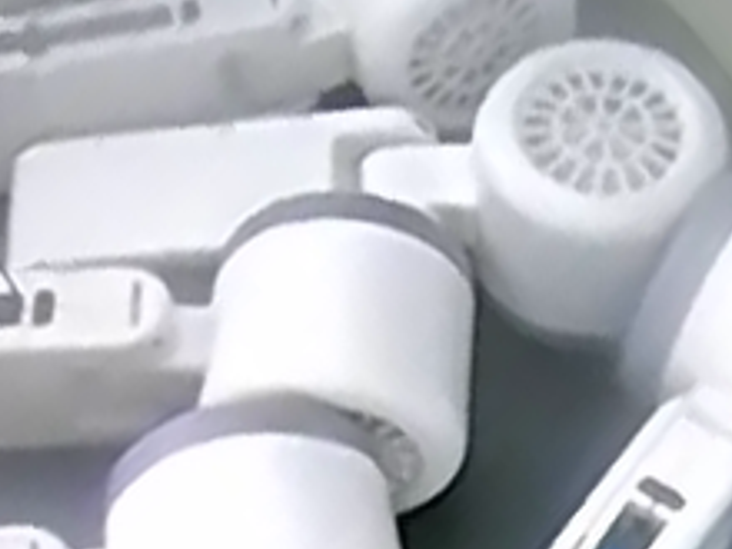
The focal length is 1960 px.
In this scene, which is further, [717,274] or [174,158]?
[174,158]

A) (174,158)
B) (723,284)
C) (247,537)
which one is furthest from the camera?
(174,158)

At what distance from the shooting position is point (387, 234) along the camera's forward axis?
0.427 m

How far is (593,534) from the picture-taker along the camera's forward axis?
0.395 metres

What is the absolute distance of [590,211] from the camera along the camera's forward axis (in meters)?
0.436

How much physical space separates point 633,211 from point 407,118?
6.2 cm

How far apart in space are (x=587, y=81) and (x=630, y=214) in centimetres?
3.7

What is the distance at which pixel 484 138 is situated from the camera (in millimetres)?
453

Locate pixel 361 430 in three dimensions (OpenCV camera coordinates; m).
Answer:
(-0.001, 0.032, 0.405)

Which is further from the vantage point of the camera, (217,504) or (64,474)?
(64,474)

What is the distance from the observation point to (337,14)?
0.474m

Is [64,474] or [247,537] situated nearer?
[247,537]

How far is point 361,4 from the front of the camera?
18.77 inches

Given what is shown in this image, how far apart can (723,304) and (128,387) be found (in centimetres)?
12.9

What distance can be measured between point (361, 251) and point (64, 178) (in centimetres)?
9.4

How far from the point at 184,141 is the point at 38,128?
0.036 meters

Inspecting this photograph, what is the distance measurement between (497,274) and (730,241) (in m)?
0.056

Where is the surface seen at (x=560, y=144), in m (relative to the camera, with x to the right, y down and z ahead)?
(0.044, -0.029, 0.445)

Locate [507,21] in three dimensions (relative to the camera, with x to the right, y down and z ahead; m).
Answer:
(0.034, -0.062, 0.481)

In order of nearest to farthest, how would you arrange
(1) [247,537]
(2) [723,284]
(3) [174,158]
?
(1) [247,537] → (2) [723,284] → (3) [174,158]

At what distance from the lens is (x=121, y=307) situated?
1.374 feet

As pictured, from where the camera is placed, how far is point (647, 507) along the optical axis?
1.305 ft

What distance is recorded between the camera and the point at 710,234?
424 millimetres
